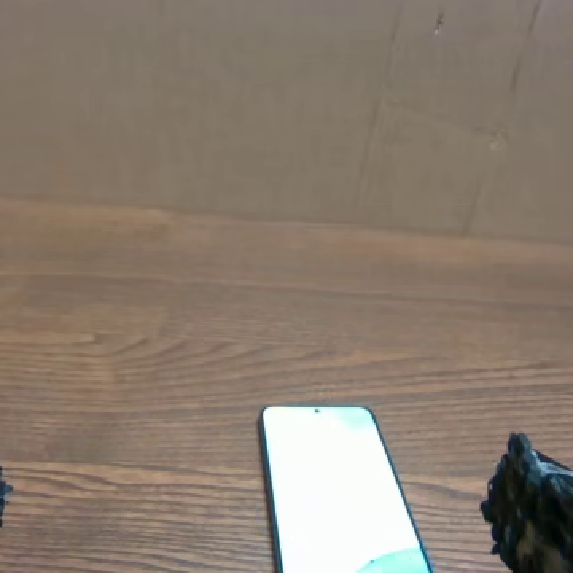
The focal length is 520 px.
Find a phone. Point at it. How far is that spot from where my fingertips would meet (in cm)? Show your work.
Where the fingertips would meet: pixel (251, 470), depth ≈ 9.5 cm
Phone: pixel (344, 530), depth ≈ 26.5 cm
Forward = object depth - fingertip depth = 26.5 - 9.5 = 17.0 cm
Right of the fingertips ≈ 4.6 cm
Down from the fingertips ≈ 9.1 cm
Straight-line distance = √(forward² + right² + down²) = √(17.0² + 4.6² + 9.1²) = 19.8 cm
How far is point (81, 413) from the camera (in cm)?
32.7
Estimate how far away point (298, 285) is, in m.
0.50
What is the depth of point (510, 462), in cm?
9.6
